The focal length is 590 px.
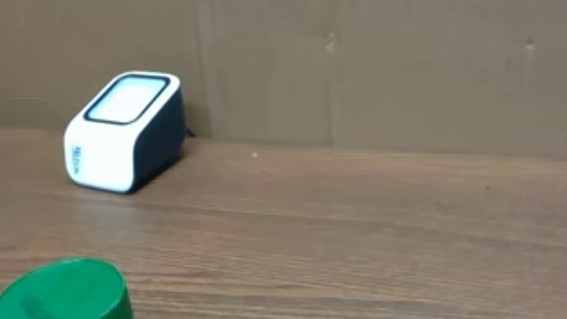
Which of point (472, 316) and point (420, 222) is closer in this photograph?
point (472, 316)

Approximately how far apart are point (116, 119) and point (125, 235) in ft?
0.438

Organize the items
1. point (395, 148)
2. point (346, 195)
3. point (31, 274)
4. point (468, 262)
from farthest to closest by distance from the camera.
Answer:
1. point (395, 148)
2. point (346, 195)
3. point (468, 262)
4. point (31, 274)

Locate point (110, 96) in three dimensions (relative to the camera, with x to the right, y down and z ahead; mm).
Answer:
(-183, -66, 614)

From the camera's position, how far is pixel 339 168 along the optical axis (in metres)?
0.598

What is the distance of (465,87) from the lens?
0.590 m

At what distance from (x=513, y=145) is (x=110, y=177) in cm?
40.7

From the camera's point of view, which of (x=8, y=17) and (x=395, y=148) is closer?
(x=395, y=148)

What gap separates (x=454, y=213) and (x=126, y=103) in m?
0.338

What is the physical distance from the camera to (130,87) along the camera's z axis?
2.032ft

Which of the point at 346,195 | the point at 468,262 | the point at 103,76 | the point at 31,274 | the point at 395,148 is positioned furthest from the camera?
the point at 103,76

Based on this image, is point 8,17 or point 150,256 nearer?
point 150,256

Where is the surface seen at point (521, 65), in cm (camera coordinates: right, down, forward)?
(22.8, -9.0, 56.6)

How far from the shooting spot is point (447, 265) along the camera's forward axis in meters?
0.435

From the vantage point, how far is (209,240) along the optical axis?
487mm

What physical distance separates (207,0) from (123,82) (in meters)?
0.127

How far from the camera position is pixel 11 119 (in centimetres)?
82.0

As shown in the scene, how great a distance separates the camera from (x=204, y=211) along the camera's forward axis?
0.535 m

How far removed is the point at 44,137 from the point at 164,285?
1.300 ft

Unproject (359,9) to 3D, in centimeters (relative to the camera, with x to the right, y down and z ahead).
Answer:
(7.5, -15.0, 59.0)

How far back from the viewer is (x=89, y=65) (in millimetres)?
727

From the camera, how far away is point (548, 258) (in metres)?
0.434

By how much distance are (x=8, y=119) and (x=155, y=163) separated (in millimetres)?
345
